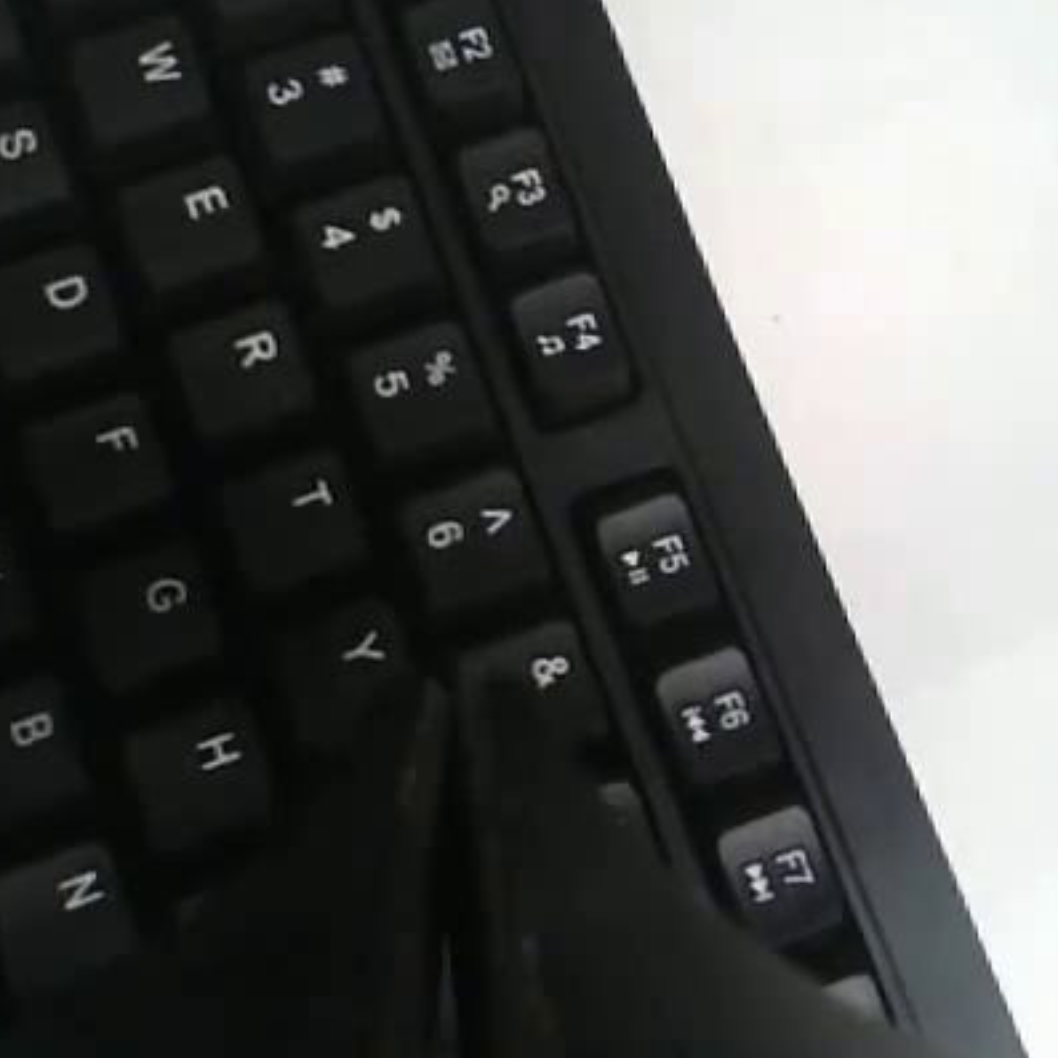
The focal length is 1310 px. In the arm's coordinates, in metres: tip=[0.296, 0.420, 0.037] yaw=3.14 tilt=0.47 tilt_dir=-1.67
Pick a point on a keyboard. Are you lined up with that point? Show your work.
Keyboard: at (155, 326)
Going straight down, the gripper lands at: (432, 798)
Error right in the image ≈ -0.033 m
Error up in the image ≈ 0.054 m
Image right, in the arm's axes = (cos(yaw), sin(yaw)) = (cos(3.14), sin(3.14)) = (-1.000, 0.002)
Image up, in the arm's axes = (-sin(yaw), cos(yaw)) = (-0.002, -1.000)
Move = error right × image right + error up × image up = -0.033 × (-1.000, 0.002) + 0.054 × (-0.002, -1.000) = (0.033, -0.054) m
Target = tip + move = (0.296, 0.420) + (0.033, -0.054) = (0.329, 0.366) m
Distance to move = √(0.033² + (-0.054)²) = 0.063 m
Lined up (within 0.02 m)? 0.063 ≥ 0.02, so no
